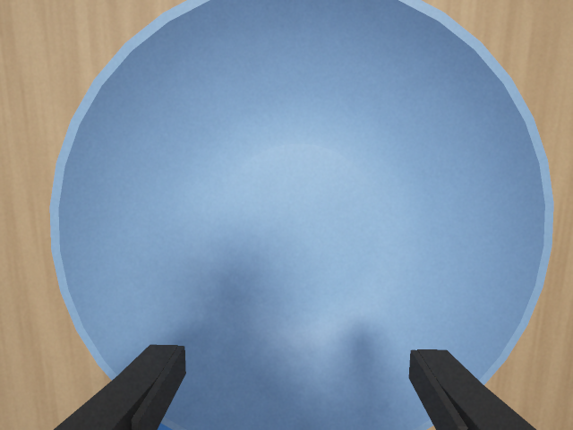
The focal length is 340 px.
Input: What distance is there between pixel (x=371, y=365) and the bowl at (x=302, y=209)?
A. 0.022 m
B. 0.041 m
C. 0.076 m
D. 0.142 m
Output: C. 0.076 m
Input: What is the distance between pixel (x=234, y=232) and pixel (x=483, y=14), measured point to point?
A. 0.032 m
B. 0.068 m
C. 0.143 m
D. 0.299 m
Output: C. 0.143 m
Input: Compute the depth of pixel (x=234, y=232) in camera coordinates.
A. 0.616 m
B. 0.311 m
C. 0.157 m
D. 0.080 m
Output: C. 0.157 m
Input: the depth at the bowl at (x=302, y=209)?
A. 0.273 m
B. 0.156 m
Output: B. 0.156 m
Input: depth from camera for pixel (x=358, y=253)
A. 0.021 m
B. 0.160 m
C. 0.081 m
D. 0.041 m
Output: B. 0.160 m
Input: Distance from pixel (x=218, y=227) to pixel (x=269, y=150)?
A. 0.077 m
B. 0.023 m
C. 0.042 m
Output: C. 0.042 m
